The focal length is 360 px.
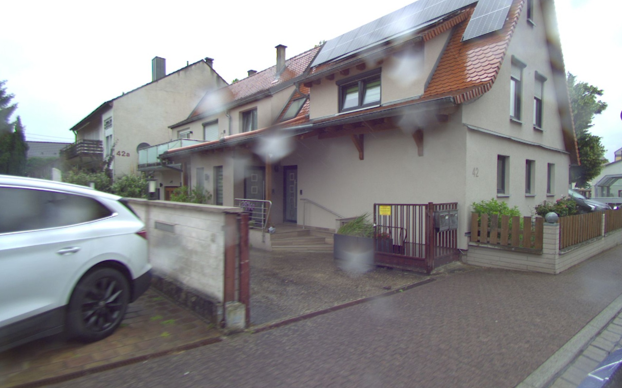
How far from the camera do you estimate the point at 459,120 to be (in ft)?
25.5

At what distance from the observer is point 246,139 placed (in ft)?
32.5

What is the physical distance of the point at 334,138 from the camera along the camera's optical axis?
10.6 meters

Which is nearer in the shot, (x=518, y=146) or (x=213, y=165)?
(x=518, y=146)

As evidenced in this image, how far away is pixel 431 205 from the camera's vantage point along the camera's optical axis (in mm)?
6944

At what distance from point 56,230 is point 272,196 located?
9148mm

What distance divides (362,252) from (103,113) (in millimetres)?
22219

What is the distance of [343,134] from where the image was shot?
9.74m

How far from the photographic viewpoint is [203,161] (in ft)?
42.9

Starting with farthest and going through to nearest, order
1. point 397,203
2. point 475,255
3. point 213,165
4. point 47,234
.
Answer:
1. point 213,165
2. point 397,203
3. point 475,255
4. point 47,234

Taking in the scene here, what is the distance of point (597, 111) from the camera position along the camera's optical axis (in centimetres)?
2247

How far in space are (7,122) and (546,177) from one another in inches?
1908

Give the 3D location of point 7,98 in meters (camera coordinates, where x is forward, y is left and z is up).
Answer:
(38.96, 32.79, 9.94)

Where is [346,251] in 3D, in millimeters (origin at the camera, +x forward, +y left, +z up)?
(8599, -847, -1334)

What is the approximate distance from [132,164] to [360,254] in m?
19.4

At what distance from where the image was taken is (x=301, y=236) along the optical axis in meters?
10.8

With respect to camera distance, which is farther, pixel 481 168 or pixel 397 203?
pixel 397 203

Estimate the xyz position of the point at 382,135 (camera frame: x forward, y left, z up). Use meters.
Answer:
(9.29, -1.84, 1.46)

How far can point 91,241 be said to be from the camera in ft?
11.8

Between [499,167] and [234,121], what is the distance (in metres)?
11.5

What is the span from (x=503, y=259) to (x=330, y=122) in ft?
16.3

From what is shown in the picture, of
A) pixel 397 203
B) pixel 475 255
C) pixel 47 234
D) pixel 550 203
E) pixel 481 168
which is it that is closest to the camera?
pixel 47 234

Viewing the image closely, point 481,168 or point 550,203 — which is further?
point 550,203
